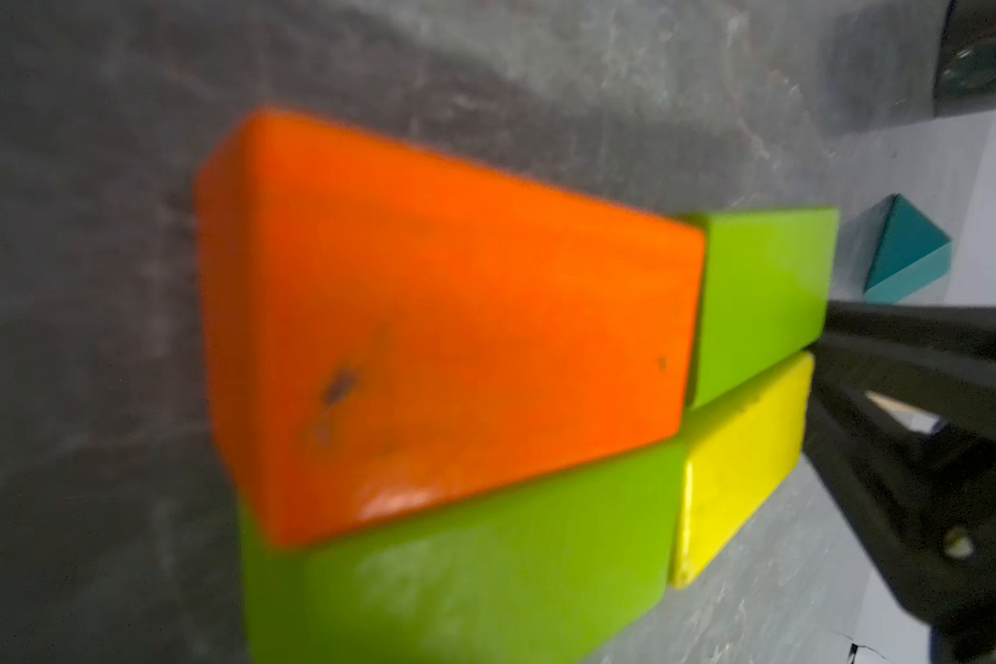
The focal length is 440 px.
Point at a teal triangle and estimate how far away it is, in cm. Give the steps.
Pixel: (913, 253)
Opposite edges: (878, 246), (949, 269)
Size in the image = sqrt((949 - 878)^2 + (269 - 246)^2) = 75 px
Real size ≈ 3.7 cm
Distance = focal length * real size / size in the image = 440 * 3.7 / 75 = 21.7 cm
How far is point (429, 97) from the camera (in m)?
0.07
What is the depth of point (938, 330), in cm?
10.6
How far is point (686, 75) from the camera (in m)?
0.10
